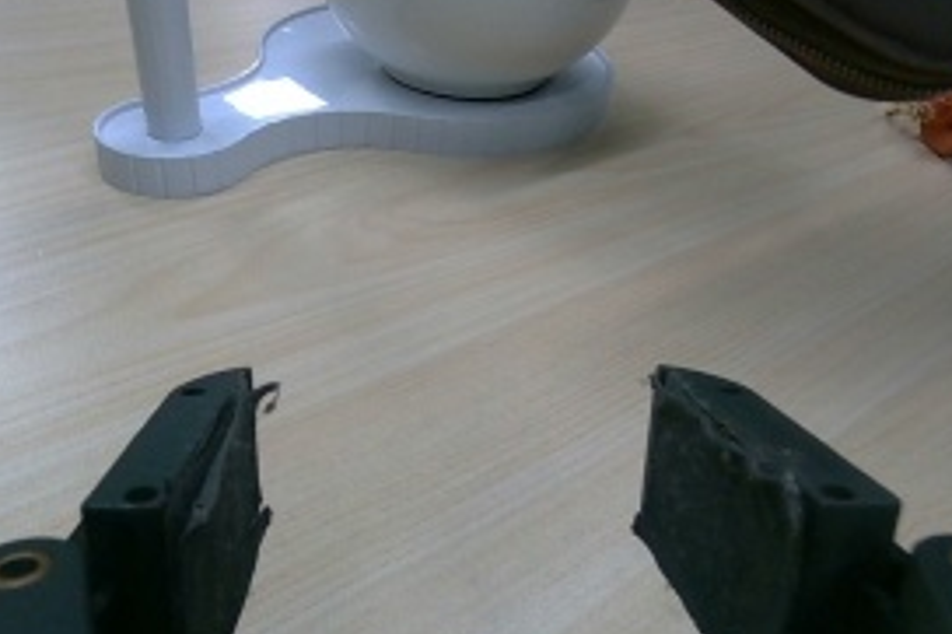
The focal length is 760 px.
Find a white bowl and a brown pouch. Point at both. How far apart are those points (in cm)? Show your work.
White bowl: at (474, 19), depth ≈ 27.4 cm
Brown pouch: at (904, 22), depth ≈ 18.9 cm
Offset in the image plane ≈ 10.7 cm
Depth offset = 27.4 − 18.9 = 8.5 cm
Distance = √(offset in the image plane² + depth offset²) = √(10.7² + 8.5²) = 13.7 cm
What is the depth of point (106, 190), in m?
0.267
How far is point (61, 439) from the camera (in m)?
0.177
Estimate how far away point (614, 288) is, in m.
0.241
